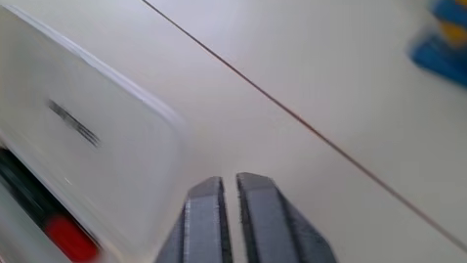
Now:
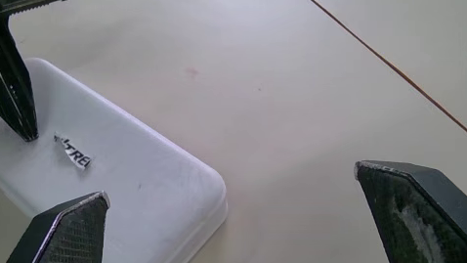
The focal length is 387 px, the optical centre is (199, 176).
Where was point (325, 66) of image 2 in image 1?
[241, 135]
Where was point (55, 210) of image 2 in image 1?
on the gripper
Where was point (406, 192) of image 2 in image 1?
on the gripper
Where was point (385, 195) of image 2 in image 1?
on the gripper
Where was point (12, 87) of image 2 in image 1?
moved
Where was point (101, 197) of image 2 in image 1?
on the gripper
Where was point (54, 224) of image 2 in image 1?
on the gripper
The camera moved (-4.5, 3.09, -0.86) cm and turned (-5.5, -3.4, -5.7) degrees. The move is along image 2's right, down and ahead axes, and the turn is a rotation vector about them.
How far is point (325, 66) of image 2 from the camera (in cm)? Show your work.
Same point in image 1: (241, 135)
Lens distortion: small
Without the rotation = (241, 135) rotated by (5.5, 3.4, 5.7) degrees = (271, 102)
Parallax in x = 271 - 325 = -54 px
Pixels from centre = 271 - 199 = 72 px
Depth = (focal length · move right - pixels from centre · move ahead) / parallax = (387 · (-4.5) - 72 · (-0.86)) / (-54) = (-1741.5 - (-61.92)) / (-54) = -1679.58 / (-54) = 31.1 cm
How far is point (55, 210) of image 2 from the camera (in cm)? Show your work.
Same point in image 1: it moves with the camera, so can't triangulate
Depth by eye ≈ 8.4 cm
